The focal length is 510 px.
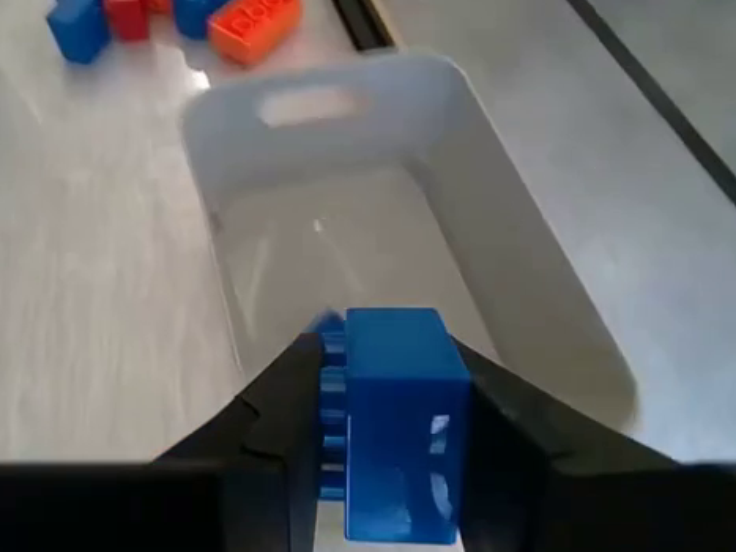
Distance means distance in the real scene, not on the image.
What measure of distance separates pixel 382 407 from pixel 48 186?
289mm

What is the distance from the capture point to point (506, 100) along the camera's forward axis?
1.514 meters

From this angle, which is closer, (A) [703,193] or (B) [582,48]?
(A) [703,193]

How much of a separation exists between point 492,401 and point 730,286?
59.16 inches

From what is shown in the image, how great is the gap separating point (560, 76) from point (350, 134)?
1.517m

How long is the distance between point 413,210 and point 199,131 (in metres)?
0.129

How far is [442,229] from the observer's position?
29.7 centimetres

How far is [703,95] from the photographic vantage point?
161.0 cm

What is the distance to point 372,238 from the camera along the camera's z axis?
0.292 m

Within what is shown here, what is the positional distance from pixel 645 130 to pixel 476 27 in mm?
588

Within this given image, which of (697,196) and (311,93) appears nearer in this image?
(311,93)

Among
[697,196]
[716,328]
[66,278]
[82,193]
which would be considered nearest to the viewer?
[66,278]

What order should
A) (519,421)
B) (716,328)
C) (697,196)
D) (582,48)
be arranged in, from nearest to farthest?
(519,421), (716,328), (697,196), (582,48)

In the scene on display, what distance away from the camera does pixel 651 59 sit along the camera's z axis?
166.1cm

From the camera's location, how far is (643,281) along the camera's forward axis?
1290mm

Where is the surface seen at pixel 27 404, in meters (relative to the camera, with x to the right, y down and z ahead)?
(-0.164, 0.062, 0.231)

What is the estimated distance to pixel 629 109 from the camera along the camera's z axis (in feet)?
5.082

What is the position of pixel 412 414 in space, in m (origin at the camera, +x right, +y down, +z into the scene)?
(0.007, 0.022, 0.081)

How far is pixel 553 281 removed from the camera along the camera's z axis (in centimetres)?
21.6

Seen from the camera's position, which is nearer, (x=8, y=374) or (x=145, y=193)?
(x=8, y=374)

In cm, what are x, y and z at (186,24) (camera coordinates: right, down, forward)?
(-12.6, -17.4, 34.3)

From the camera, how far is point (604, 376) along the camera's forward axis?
19.9 cm

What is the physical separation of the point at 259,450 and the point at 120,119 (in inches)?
12.49
